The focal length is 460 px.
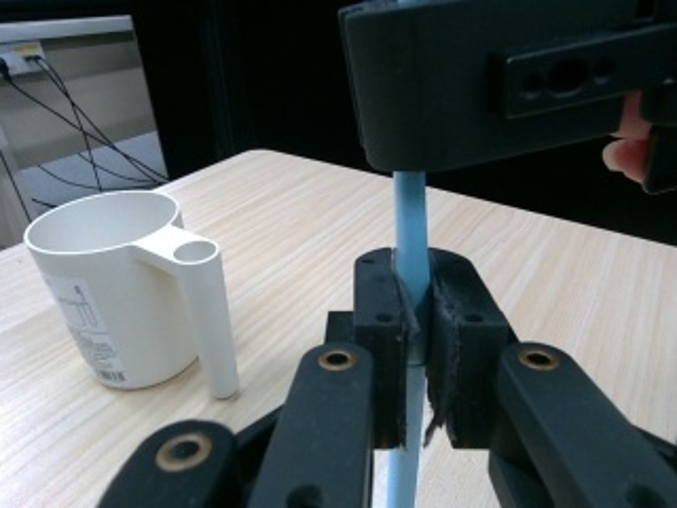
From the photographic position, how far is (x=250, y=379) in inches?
11.08

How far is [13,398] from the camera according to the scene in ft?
0.92

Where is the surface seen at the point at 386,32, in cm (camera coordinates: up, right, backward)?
(3.0, 0.6, -6.1)

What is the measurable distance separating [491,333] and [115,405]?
10.25 inches

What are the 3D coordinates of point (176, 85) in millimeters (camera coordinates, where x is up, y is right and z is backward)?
(472, -451, -1320)

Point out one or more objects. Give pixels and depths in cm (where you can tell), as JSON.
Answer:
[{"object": "blue toothbrush", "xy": [411, 227]}, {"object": "white mug", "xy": [123, 286], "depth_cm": 23.6}]

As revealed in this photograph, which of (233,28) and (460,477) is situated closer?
(460,477)

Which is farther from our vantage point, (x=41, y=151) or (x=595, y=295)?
(x=41, y=151)

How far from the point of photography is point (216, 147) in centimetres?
139.8

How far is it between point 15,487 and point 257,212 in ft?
0.96

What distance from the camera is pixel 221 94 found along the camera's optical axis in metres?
1.29

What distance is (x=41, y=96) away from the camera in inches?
55.70

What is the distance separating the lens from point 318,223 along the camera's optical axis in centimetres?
44.6

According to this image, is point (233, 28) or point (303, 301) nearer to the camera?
point (303, 301)

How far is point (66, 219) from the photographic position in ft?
0.89

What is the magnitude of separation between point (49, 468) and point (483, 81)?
0.897ft

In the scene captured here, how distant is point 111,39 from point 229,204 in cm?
134.4

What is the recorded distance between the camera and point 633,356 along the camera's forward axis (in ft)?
0.93
